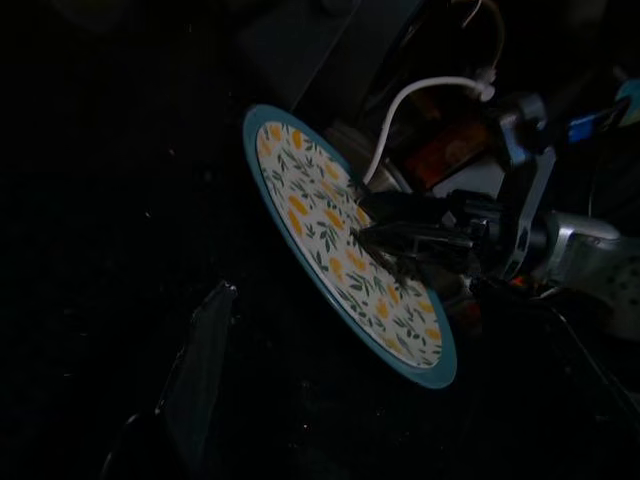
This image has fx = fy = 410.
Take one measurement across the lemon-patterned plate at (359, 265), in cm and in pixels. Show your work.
Actual size ≈ 19.1 cm
Opposite edges: (254, 109), (440, 386)
Size in pixels = √((440 − 254)² + (386 − 109)²) = 334 px
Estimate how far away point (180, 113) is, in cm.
22.0
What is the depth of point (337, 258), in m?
0.24
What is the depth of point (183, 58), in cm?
26.1
